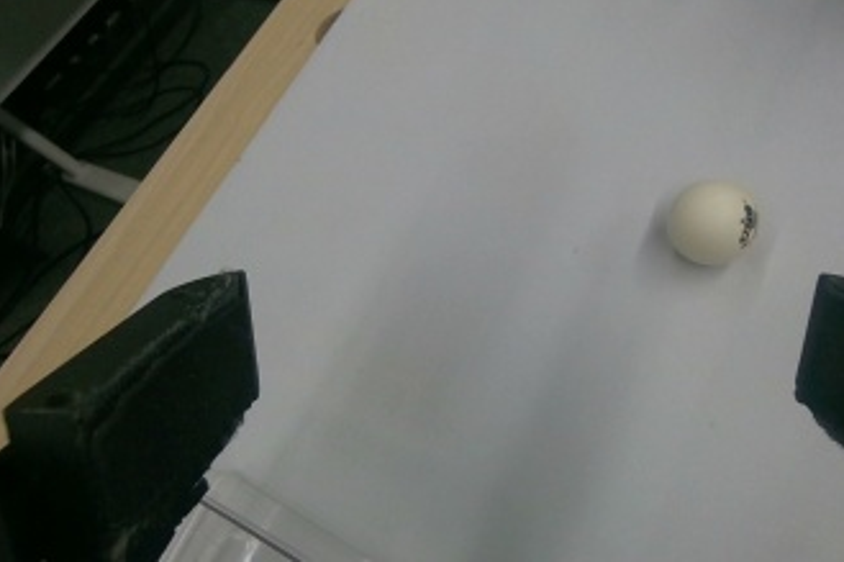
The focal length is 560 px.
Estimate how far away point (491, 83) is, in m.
0.36
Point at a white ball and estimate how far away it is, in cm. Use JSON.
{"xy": [714, 221], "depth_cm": 24.5}
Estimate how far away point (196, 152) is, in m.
0.44
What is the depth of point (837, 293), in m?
0.07
